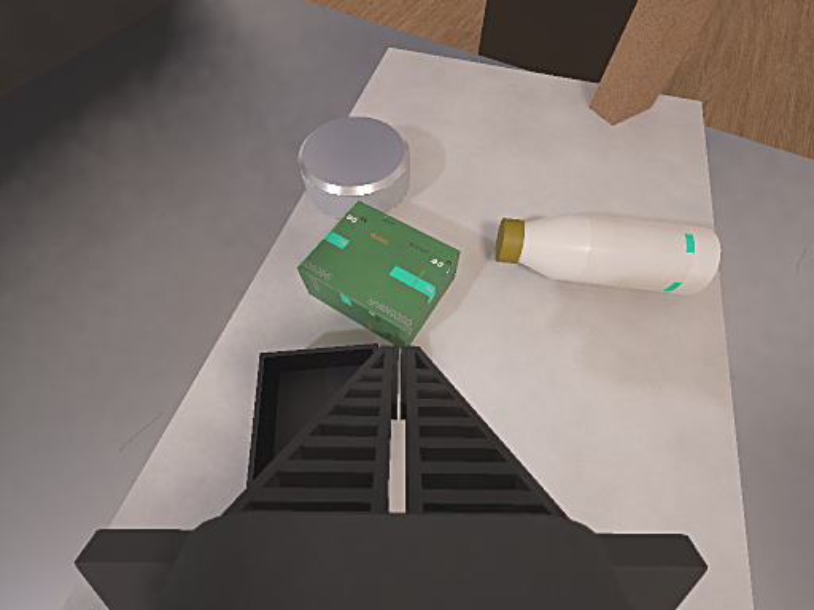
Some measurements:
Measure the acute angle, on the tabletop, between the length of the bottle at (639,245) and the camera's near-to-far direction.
About 82°
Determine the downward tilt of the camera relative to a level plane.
About 62°
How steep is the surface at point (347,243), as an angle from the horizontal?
About 0°
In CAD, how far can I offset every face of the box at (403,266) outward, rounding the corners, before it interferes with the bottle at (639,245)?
About 0.028 m
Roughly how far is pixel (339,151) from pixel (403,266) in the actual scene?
About 0.113 m
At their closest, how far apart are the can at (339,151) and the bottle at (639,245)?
About 0.080 m
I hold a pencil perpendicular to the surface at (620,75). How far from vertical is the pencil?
About 90°
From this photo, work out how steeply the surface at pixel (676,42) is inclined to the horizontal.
About 90°
